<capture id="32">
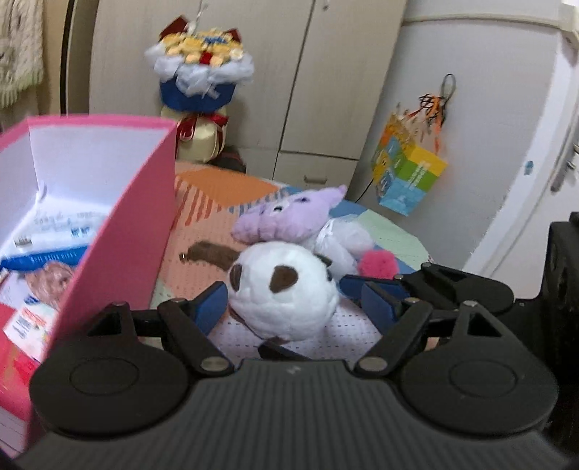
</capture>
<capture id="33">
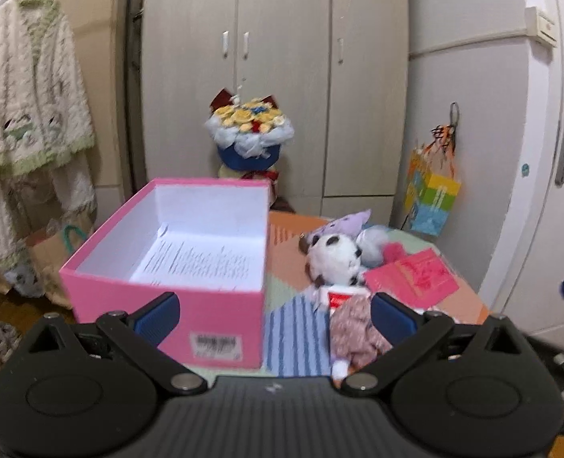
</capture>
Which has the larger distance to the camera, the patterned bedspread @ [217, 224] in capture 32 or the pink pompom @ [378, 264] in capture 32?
The patterned bedspread.

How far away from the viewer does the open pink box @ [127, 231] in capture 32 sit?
5.3 in.

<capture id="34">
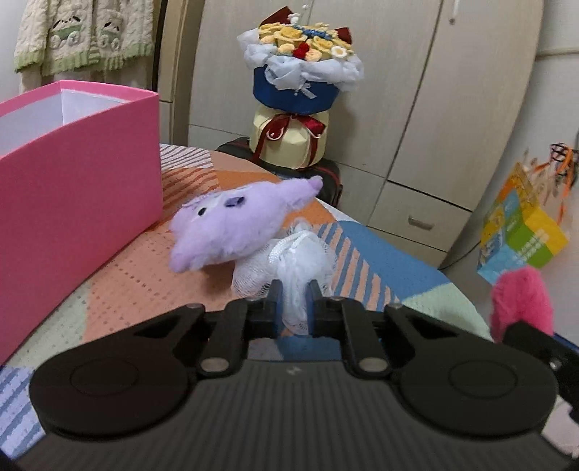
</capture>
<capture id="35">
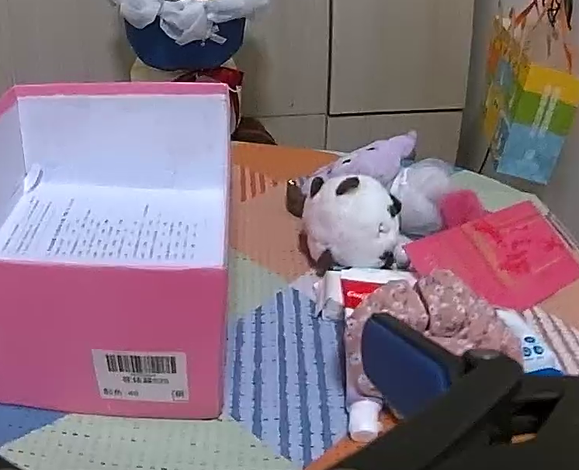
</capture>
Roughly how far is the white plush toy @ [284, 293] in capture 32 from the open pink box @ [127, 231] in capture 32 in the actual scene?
3.8 in.

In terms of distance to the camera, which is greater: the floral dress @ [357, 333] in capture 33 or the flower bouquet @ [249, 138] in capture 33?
The flower bouquet.

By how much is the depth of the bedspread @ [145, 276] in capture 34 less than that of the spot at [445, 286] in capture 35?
6.9 in.

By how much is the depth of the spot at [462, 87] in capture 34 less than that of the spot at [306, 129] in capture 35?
26.4 in.

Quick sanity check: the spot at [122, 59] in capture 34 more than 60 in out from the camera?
No.

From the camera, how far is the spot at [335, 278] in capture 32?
10.2 in.

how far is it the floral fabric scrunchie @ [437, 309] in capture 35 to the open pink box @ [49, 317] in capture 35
8.8 in.

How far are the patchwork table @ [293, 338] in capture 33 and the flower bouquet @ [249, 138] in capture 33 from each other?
24.5 in.

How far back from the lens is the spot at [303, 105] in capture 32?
35.4 in.

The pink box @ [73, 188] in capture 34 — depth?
4.8 in.

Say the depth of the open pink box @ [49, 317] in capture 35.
10.9 in.

